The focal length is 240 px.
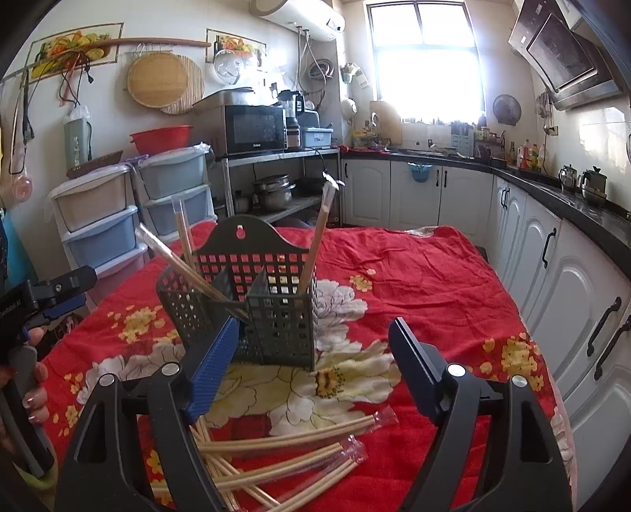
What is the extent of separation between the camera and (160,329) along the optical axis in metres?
0.322

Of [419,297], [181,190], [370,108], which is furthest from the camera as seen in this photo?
[370,108]

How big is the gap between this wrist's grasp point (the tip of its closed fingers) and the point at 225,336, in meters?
0.050

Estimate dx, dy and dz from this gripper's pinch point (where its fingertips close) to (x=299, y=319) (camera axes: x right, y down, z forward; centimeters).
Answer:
(-1.4, 2.1, 9.9)

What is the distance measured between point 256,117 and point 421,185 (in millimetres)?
1275

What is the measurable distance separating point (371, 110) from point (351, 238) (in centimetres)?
209.3

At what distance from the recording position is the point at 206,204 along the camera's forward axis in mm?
1028

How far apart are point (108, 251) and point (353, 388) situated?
0.940m

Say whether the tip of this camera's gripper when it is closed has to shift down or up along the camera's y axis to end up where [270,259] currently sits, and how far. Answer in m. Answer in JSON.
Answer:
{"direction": "up", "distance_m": 0.037}

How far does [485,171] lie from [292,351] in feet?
6.017

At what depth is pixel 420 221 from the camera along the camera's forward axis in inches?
70.82

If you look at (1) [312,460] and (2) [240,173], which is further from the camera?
(2) [240,173]

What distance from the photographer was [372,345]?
0.274 metres

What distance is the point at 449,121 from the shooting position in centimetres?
176.4

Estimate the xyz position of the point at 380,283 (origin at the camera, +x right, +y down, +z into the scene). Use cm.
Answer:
(11.3, 4.1, 39.5)

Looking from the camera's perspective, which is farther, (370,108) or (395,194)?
(370,108)

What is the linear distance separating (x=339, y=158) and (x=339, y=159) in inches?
0.41

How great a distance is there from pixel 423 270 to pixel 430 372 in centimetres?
38.7

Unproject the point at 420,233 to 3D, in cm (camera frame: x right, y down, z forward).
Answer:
(29.5, -7.0, 61.6)

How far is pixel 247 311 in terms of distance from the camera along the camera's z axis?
0.227m

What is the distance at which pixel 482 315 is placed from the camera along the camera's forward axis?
0.289 meters

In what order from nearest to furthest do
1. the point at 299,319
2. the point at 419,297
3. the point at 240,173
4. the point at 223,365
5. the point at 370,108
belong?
1. the point at 223,365
2. the point at 299,319
3. the point at 419,297
4. the point at 240,173
5. the point at 370,108

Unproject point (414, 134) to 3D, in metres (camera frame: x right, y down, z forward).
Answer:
(0.985, -1.214, 1.979)

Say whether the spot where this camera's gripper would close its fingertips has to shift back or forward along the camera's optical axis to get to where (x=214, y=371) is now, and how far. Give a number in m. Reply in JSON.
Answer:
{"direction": "back", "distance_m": 0.047}

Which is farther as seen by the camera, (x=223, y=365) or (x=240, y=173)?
(x=240, y=173)

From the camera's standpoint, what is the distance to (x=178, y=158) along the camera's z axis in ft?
2.608

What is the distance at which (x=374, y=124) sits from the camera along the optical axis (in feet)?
6.275
